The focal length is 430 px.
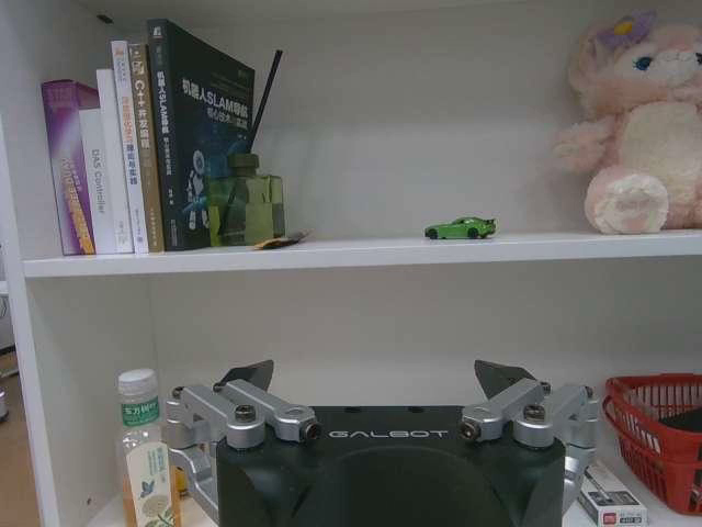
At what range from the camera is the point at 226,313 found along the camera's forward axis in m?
0.699

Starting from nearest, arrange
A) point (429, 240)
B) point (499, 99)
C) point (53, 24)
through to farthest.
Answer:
1. point (429, 240)
2. point (53, 24)
3. point (499, 99)

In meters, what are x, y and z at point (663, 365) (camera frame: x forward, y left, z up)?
(0.652, -0.474, -0.145)

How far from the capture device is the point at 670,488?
517 mm

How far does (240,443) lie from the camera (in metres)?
0.134

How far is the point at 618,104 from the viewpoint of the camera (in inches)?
20.85

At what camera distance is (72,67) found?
54.7 centimetres

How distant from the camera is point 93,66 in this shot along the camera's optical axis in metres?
0.584

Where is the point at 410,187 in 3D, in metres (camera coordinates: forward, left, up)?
(0.649, -0.088, 0.124)

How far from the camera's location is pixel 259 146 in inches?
26.05

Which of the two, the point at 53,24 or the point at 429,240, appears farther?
the point at 53,24

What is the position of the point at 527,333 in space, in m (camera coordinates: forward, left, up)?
(0.662, -0.269, -0.098)

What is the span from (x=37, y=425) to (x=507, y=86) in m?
0.742

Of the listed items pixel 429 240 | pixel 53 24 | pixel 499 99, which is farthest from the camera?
pixel 499 99

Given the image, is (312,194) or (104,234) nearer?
(104,234)

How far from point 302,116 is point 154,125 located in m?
0.231

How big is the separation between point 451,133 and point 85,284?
1.792 feet

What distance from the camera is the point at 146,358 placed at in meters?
0.689

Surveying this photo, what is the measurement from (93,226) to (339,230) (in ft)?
1.077

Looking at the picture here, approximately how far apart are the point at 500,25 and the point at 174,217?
517 mm

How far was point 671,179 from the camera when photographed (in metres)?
0.480

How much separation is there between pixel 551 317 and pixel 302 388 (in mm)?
407

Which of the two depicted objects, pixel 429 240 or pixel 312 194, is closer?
pixel 429 240
